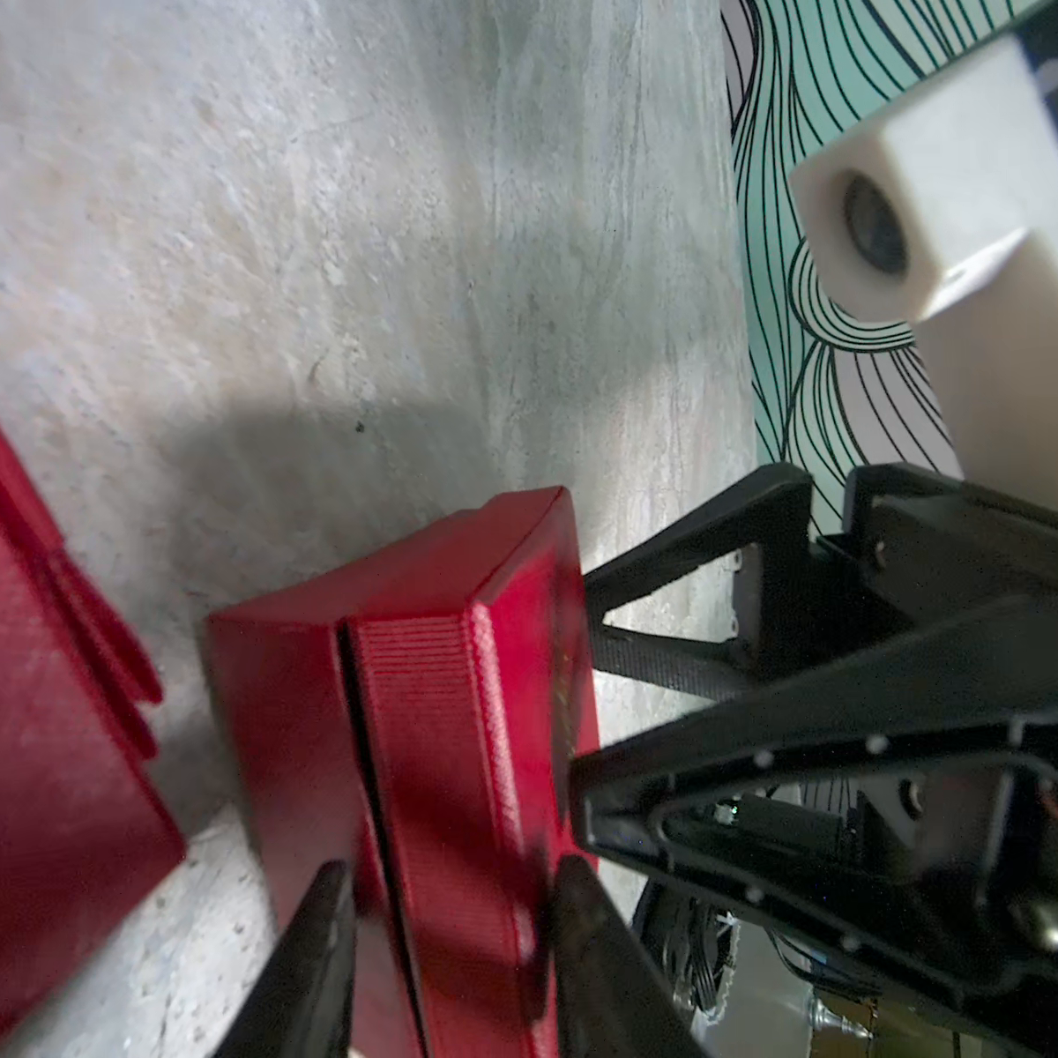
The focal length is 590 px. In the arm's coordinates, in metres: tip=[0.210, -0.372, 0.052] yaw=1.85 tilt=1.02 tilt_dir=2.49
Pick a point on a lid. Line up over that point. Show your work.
Lid: at (443, 733)
Where the gripper would land: (452, 875)
Error right in the image: about -0.015 m
Error up in the image: about 0.025 m
Image right, in the arm's axes = (cos(yaw), sin(yaw)) = (cos(1.85), sin(1.85)) = (-0.276, 0.961)
Image up, in the arm's axes = (-sin(yaw), cos(yaw)) = (-0.961, -0.276)
Move = error right * image right + error up * image up = -0.015 * (-0.276, 0.961) + 0.025 * (-0.961, -0.276) = (-0.020, -0.021) m
Goal = tip + move = (0.210, -0.372) + (-0.020, -0.021) = (0.190, -0.393) m
Length of the move = sqrt((-0.020)^2 + (-0.021)^2) = 0.029 m
Lined up before the move (within 0.02 m)? 0.029 >= 0.02, so no
